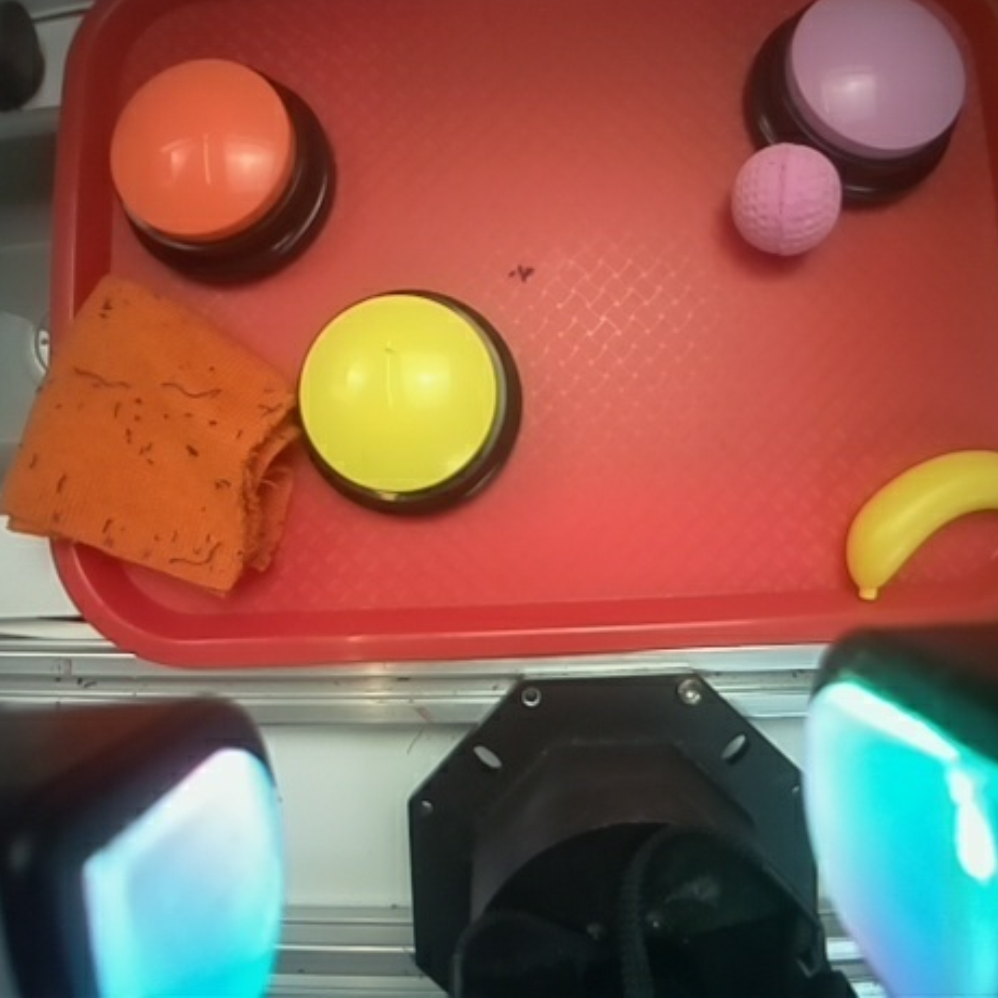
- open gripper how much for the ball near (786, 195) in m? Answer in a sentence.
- Edge to edge, the ball near (786, 195) spans 0.040 meters.
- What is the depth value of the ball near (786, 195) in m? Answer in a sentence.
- From the look of it, the ball near (786, 195) is 0.260 meters from the camera.
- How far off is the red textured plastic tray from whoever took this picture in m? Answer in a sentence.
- From the viewpoint of this photo, the red textured plastic tray is 0.293 meters away.
